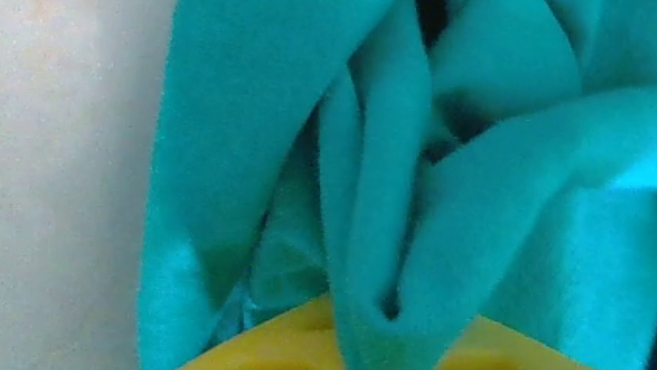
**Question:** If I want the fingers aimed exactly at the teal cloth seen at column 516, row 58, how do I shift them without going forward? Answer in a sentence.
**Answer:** Getting the TCP in line with the teal cloth takes 24 mm to the right and 32 mm up.

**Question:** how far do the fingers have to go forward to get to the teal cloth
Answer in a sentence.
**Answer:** The remaining forward travel before the fingers are even with the teal cloth is 29 mm.

